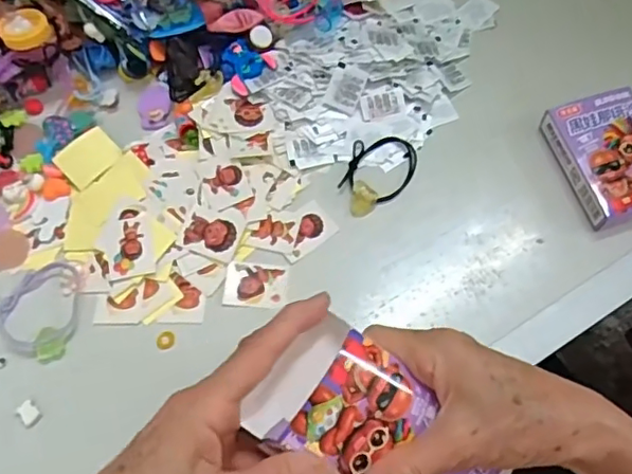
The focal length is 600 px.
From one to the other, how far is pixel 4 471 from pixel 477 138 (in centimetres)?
37.3

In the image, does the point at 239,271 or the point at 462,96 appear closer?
the point at 239,271

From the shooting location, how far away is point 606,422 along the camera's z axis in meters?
0.269

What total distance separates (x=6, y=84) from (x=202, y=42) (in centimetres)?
14.1

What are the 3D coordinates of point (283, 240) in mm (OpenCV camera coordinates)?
(-22, 2, 410)

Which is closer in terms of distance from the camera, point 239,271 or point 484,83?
point 239,271

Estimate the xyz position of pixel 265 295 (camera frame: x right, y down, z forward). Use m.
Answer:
(-0.033, 0.038, 0.398)

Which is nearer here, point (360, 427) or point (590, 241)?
point (360, 427)

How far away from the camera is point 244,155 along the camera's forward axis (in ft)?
1.408

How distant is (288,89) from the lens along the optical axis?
0.443 metres

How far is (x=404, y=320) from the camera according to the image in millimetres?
387

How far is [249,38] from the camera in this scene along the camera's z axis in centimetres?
45.4

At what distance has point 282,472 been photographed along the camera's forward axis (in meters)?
0.271

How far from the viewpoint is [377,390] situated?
29.1cm

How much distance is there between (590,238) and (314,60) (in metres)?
0.232

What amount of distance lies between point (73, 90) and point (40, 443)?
0.252 m

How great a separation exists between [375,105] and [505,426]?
0.250 metres

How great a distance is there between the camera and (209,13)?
45.3 centimetres

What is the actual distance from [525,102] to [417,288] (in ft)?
0.578

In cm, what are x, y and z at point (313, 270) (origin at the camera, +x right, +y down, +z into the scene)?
(-0.1, 2.2, 40.3)

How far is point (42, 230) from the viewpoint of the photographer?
0.423 m

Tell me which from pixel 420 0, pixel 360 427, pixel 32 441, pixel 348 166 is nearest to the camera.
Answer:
pixel 360 427

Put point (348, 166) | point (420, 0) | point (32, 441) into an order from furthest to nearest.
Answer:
point (420, 0), point (348, 166), point (32, 441)
